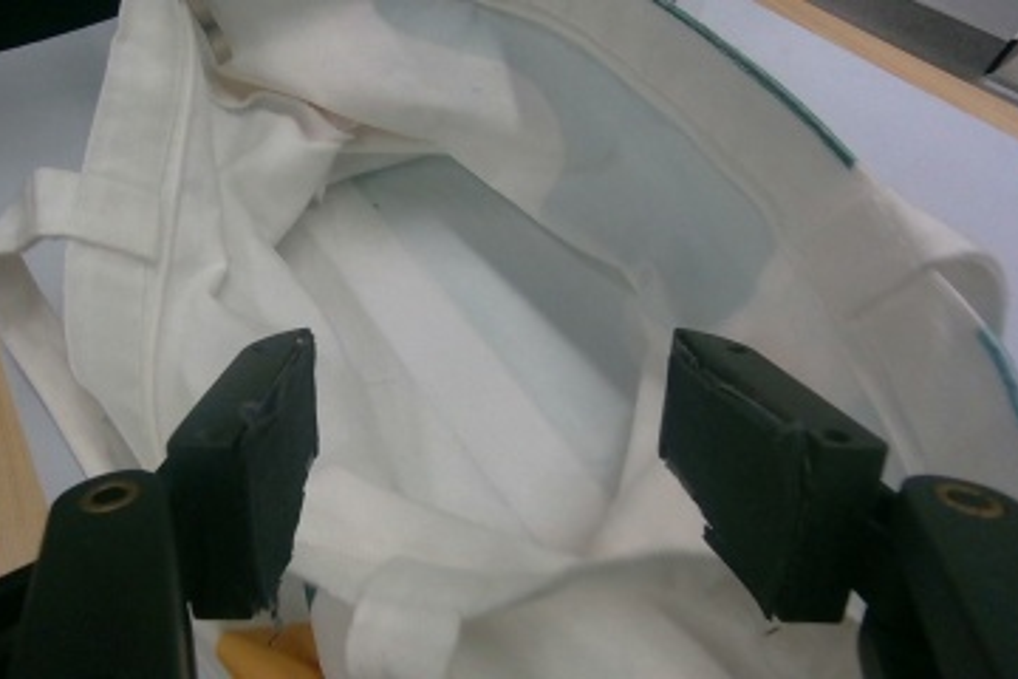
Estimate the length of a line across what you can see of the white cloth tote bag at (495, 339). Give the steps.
Real span ≈ 33.6 cm
Edge pixels: (7, 339), (993, 339)
Apparent span = 993 − 7 = 986 px
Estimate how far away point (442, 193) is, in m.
0.328
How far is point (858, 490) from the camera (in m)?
0.067
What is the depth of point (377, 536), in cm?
16.8
